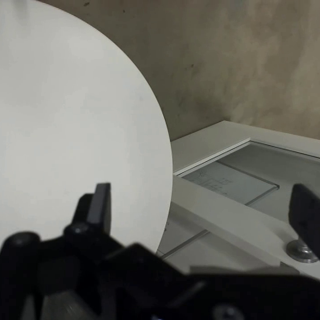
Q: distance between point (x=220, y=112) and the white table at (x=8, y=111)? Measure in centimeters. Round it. Straight line: 171 centimeters.
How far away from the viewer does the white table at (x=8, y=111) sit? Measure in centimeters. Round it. It's 62 centimeters away.
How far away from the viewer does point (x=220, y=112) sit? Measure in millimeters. Roughly 2168 millimeters from the viewpoint.
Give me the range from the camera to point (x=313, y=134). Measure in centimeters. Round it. It's 306 centimeters away.
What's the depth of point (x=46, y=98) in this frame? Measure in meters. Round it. The camera is 0.65 meters from point (x=46, y=98).
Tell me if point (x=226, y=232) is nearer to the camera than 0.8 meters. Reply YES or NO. NO
